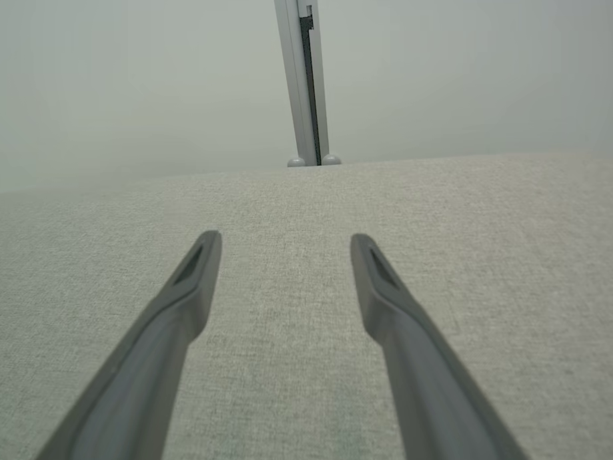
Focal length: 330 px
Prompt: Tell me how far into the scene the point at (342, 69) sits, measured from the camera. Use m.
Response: 0.557m

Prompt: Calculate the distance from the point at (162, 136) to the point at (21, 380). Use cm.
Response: 59.6cm

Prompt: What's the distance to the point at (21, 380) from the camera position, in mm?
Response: 176mm

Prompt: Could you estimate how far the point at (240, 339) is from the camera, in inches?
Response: 7.2in

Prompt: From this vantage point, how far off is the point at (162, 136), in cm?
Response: 67.8cm

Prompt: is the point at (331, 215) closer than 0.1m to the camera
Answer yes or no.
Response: no

